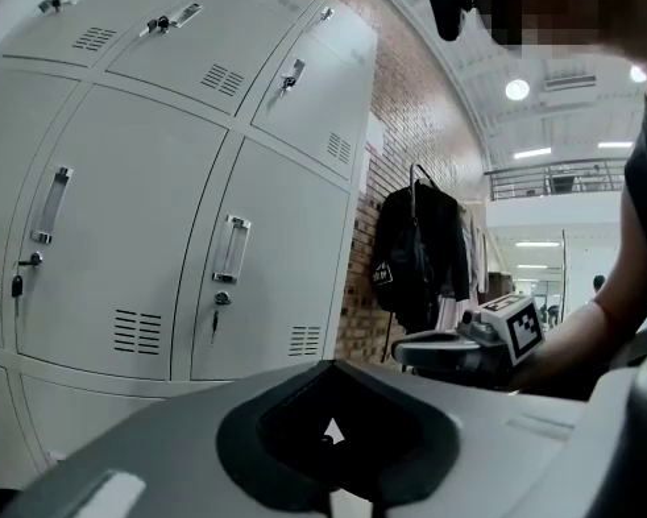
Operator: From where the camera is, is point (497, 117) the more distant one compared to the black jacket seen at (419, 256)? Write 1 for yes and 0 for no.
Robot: 1
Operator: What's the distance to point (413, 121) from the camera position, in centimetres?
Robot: about 153.8 centimetres
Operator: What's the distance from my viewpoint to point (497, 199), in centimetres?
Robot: about 334.5 centimetres
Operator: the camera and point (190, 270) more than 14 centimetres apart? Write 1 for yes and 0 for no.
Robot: 1
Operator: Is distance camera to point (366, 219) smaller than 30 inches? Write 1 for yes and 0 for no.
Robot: 0
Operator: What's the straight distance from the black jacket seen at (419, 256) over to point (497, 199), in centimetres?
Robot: about 437.6 centimetres
